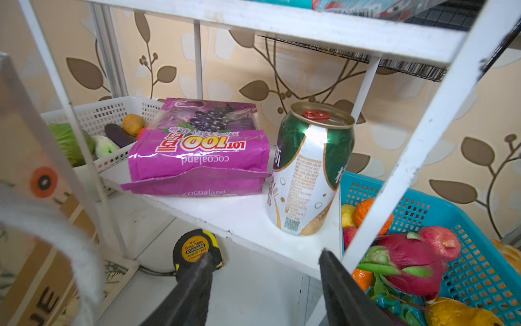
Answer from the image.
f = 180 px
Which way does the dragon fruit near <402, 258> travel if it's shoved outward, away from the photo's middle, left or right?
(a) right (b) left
a
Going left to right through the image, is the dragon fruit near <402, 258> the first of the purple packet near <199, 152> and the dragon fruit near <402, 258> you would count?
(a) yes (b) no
b
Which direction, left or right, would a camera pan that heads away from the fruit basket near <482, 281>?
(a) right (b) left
b
